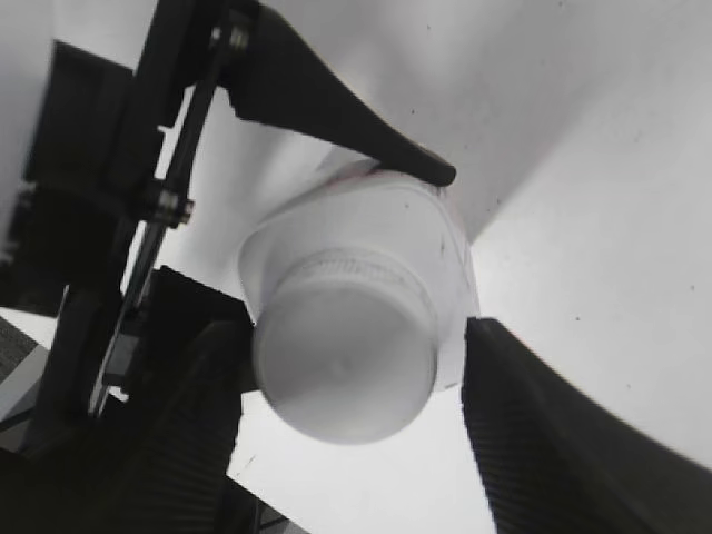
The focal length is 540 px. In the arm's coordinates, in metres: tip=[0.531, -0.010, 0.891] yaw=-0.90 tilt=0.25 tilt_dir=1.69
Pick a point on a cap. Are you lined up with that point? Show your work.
Cap: pixel (346, 373)
Spot straight below the gripper: (353, 361)
Error right in the picture: about 0.000 m
Error up in the picture: about 0.001 m
Picture right, in the arm's axes = (cos(yaw), sin(yaw)) = (cos(-0.90), sin(-0.90)) = (0.622, -0.783)
Picture up, in the arm's axes = (-sin(yaw), cos(yaw)) = (0.783, 0.622)
Move = error right * picture right + error up * picture up = 0.000 * (0.622, -0.783) + 0.001 * (0.783, 0.622) = (0.001, 0.001) m
Target = tip + move = (0.531, -0.010) + (0.001, 0.001) = (0.532, -0.009) m
Length of the move = sqrt(0.001^2 + 0.001^2) = 0.001 m
Lined up (within 0.02 m)? 0.001 < 0.02, so yes
